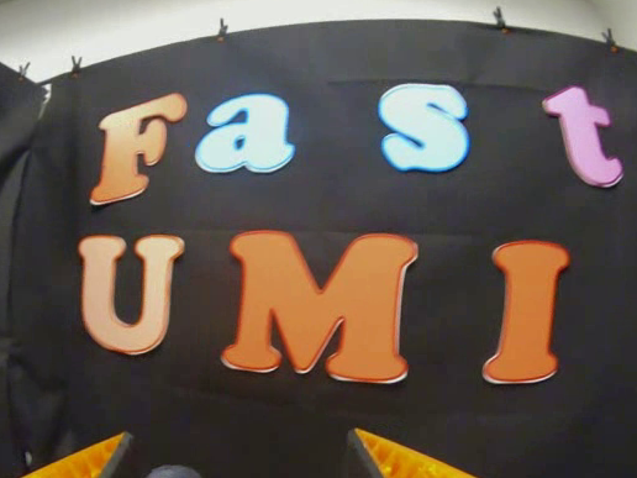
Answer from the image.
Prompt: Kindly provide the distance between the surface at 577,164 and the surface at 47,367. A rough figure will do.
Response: 1.44m

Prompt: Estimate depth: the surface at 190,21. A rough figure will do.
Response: 1.15m

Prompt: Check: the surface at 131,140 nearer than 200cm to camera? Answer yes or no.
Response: yes

